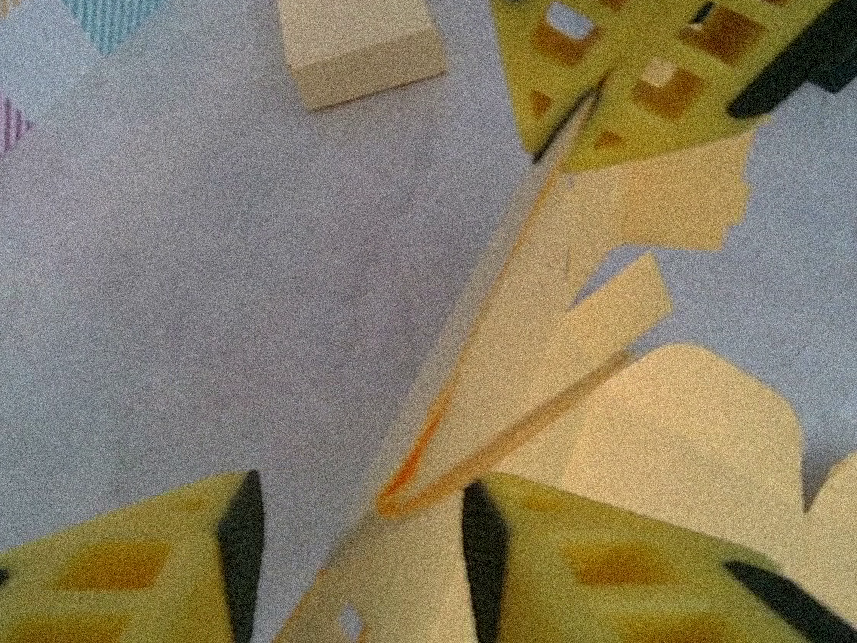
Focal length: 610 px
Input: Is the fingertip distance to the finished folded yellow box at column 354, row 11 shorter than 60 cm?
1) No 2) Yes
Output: 2
